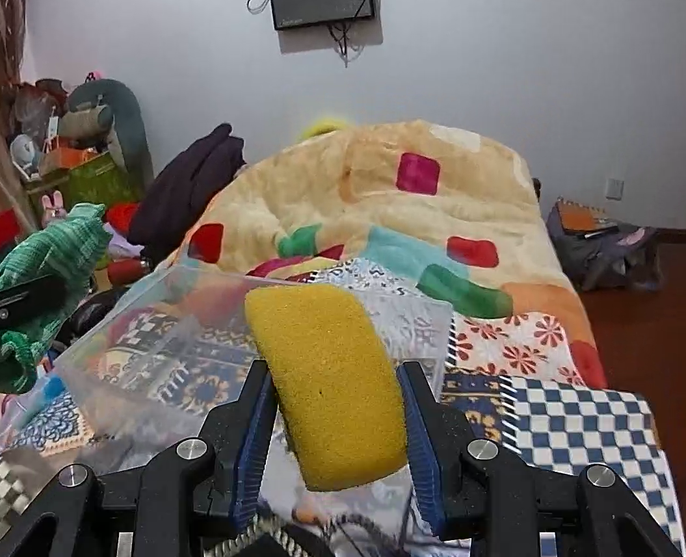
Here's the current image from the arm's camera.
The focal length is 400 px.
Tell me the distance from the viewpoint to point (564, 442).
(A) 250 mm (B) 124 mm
(A)
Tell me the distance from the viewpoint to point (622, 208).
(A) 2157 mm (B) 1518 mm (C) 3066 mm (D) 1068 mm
(B)
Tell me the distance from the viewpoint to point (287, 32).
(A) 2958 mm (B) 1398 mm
(B)
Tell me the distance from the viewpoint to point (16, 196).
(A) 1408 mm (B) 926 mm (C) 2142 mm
(A)
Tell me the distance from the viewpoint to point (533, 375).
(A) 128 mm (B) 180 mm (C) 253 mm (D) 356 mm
(D)
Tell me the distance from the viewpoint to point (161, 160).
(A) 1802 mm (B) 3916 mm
(A)
